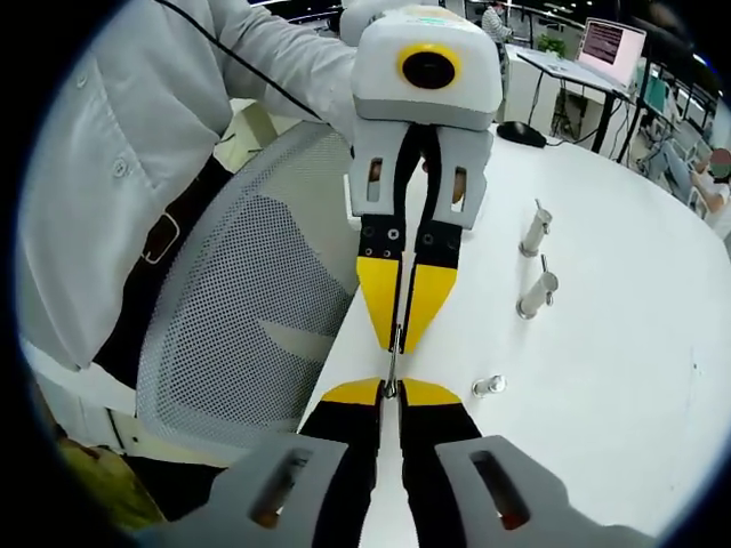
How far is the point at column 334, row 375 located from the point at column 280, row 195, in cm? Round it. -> 20
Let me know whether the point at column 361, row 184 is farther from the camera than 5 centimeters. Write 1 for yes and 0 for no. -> 1
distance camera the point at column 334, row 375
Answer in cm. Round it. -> 23
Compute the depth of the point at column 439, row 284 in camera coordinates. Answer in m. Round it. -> 0.11
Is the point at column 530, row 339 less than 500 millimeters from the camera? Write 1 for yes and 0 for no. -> 1
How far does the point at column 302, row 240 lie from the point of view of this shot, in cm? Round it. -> 26
